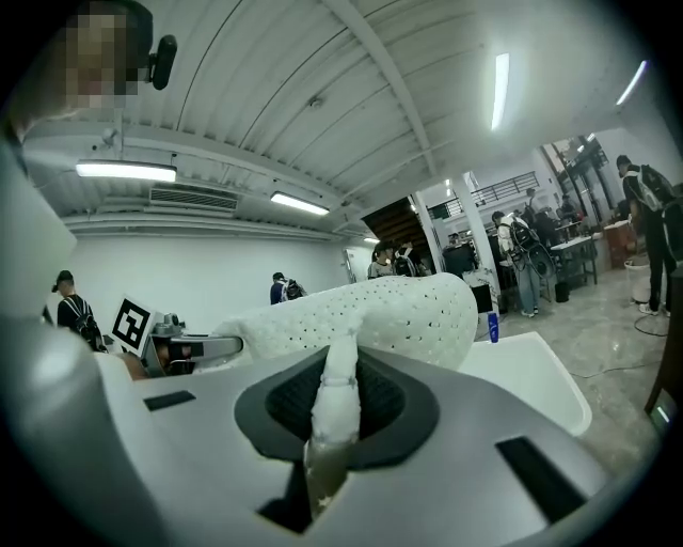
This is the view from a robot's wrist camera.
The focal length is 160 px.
The real-world distance between the point at [249, 188] and the point at [206, 241] is approximately 1.27 m.
From the viewpoint of this photo, the point at [417, 167] is 2.62 m away.
The distance from the camera to the point at [475, 238] is 2.31 m.
The z-distance from the camera to the point at [371, 246] is 5.98 m.
The point at [249, 188] has a depth from the camera of 2.15 m.
The point at [206, 241] is at a depth of 2.36 m.
